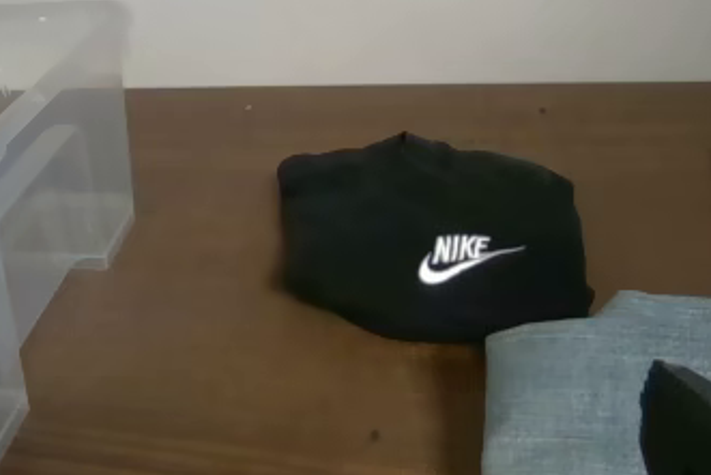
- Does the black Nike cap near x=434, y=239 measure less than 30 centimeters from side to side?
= yes
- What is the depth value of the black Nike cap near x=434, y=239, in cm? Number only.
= 35.6
